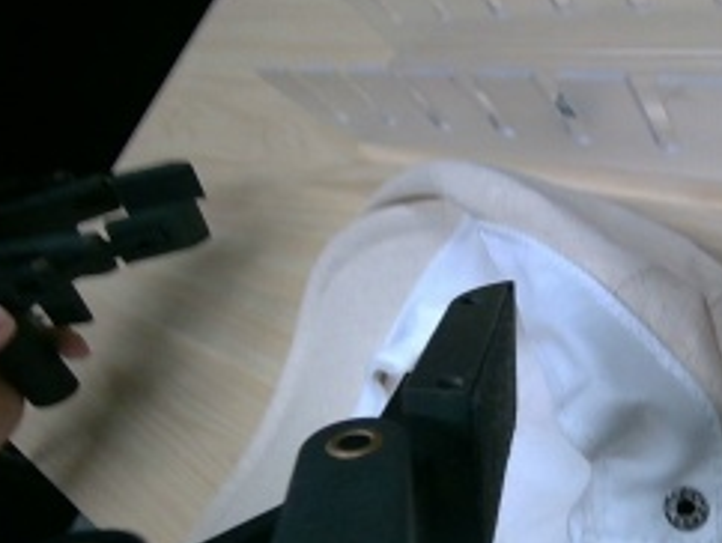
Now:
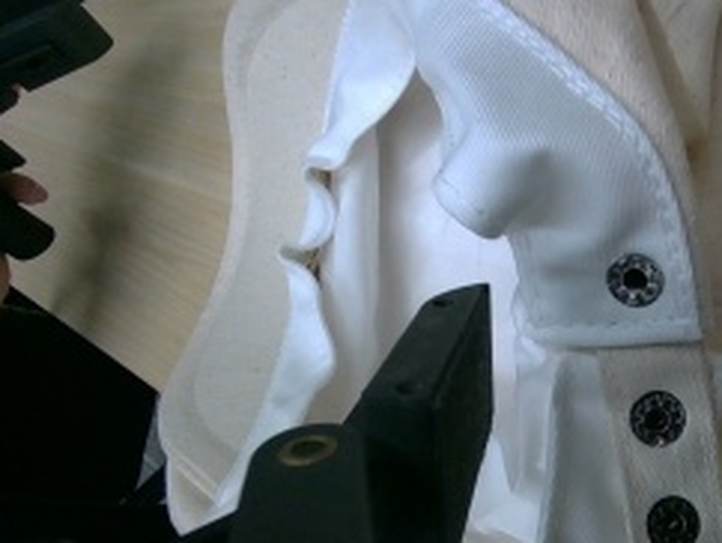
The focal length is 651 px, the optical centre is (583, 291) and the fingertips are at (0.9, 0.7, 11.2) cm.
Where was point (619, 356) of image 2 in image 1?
out of view
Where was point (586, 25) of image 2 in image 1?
[672, 320]
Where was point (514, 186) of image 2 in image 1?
[615, 426]
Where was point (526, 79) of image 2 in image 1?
[630, 351]
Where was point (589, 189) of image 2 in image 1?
[665, 435]
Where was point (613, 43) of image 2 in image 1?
[690, 336]
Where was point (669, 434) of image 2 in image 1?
out of view
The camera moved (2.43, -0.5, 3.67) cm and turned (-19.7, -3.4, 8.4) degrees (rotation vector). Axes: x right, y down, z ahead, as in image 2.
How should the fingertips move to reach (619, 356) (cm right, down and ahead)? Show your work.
Same point in image 1: out of view, so can't triangulate
Depth by eye ≈ 11.0 cm
Right of the camera = (x − centre x) × depth ÷ focal length = (619 − 583) × 11.0 ÷ 651 = 0.6 cm
Down from the camera = (y − centre y) × depth ÷ focal length = (356 − 291) × 11.0 ÷ 651 = 1.1 cm
From the fingertips = (right, down, depth) − fingertips = (0.6, 1.1, 11.0) − (0.9, 0.7, 11.2) = (-0.3, 0.4, -0.2) cm
Between the fingers? yes
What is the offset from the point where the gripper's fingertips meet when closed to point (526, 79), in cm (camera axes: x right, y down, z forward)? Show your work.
Same point in image 1: (630, 351)
Lens distortion: small
With the camera's turn undone = (630, 351) rotated by (19.7, 3.4, -8.4) degrees = (663, 113)
Shift in x = 663 − 526 = 137 px
Pixels from centre = 663 − 583 = 80 px
Depth = (focal length × move right − pixels from centre × move ahead) ÷ shift = (651 × 2.43 − 80 × 3.67) ÷ 137 = (1581.93 − 293.6) ÷ 137 = 1288.33 ÷ 137 = 9.4 cm
Right of the camera = (x − centre x) × depth ÷ focal length = (526 − 583) × 9.4 ÷ 651 = -0.8 cm
Down from the camera = (y − centre y) × depth ÷ focal length = (79 − 291) × 9.4 ÷ 651 = -3.1 cm
From the fingertips = (right, down, depth) − fingertips = (-0.8, -3.1, 9.4) − (0.9, 0.7, 11.2) = (-1.7, -3.8, -1.8) cm
Between the fingers? no
